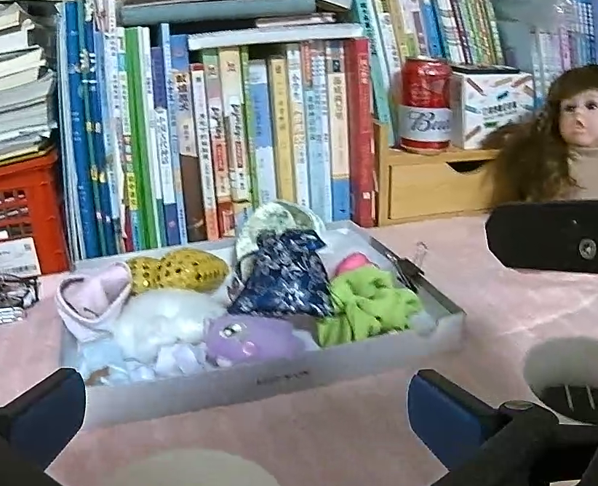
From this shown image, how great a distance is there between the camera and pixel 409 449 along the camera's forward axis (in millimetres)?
319

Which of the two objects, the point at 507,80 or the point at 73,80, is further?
the point at 507,80

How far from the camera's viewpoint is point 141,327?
0.392 metres

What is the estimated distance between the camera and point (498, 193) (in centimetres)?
70.5

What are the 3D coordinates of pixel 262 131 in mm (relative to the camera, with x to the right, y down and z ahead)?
(-43, -134, 644)

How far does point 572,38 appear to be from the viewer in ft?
2.296

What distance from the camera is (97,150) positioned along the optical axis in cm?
54.4

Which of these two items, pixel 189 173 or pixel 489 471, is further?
pixel 189 173

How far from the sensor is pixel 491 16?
69.0 cm

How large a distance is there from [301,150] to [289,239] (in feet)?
0.794

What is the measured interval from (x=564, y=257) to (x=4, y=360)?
0.431 m

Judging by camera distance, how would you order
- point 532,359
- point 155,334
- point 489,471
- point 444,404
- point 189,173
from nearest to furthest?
1. point 489,471
2. point 444,404
3. point 532,359
4. point 155,334
5. point 189,173

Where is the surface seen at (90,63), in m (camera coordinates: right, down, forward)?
(-0.210, -0.185, 0.506)

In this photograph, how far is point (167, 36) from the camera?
0.546 meters

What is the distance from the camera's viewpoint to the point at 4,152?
475 mm

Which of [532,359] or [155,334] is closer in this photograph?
[532,359]

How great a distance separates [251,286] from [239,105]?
275 mm

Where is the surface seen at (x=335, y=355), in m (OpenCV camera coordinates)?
(0.026, 0.078, 0.372)

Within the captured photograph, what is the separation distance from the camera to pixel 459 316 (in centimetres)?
40.3

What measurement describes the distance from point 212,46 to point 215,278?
26.8 cm

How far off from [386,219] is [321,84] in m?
0.185

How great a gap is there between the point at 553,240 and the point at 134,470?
17.0 centimetres

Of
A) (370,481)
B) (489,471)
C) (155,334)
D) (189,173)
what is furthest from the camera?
(189,173)
